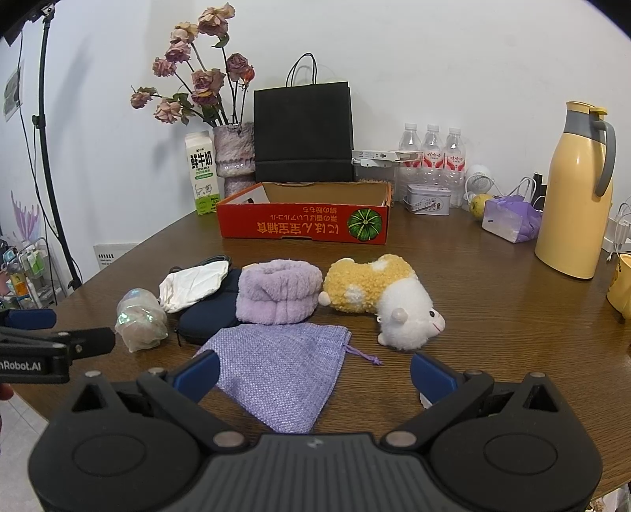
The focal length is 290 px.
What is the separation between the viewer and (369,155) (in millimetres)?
658

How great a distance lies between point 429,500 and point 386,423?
183 millimetres

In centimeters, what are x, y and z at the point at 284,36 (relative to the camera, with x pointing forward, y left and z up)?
(61.5, 9.3, 71.3)

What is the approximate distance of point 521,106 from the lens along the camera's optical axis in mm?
566

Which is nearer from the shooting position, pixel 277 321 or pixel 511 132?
pixel 277 321

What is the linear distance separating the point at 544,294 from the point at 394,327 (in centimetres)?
28.4

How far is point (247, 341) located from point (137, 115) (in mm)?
1070

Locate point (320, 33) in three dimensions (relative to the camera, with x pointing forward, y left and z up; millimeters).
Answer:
(597, -12, 703)

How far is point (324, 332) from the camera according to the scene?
289mm

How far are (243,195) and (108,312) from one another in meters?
0.400

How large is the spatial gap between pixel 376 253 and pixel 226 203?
0.321 metres

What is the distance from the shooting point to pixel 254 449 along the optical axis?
2.03 inches

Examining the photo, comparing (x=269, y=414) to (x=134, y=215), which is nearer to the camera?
(x=269, y=414)

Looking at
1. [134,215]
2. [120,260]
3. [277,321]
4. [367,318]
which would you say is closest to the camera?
[277,321]

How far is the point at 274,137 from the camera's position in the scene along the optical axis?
681mm

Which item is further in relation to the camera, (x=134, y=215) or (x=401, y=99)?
(x=134, y=215)

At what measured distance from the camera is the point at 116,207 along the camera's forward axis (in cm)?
100.5

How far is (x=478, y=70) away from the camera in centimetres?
55.4

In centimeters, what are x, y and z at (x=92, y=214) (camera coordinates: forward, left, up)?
(104.9, 105.0, 32.8)

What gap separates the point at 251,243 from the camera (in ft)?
1.774

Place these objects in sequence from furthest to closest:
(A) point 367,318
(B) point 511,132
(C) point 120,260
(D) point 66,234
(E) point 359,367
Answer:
(D) point 66,234 > (B) point 511,132 > (C) point 120,260 > (A) point 367,318 > (E) point 359,367

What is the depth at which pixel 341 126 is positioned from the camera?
0.630 m

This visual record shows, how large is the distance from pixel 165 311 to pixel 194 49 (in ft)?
2.641
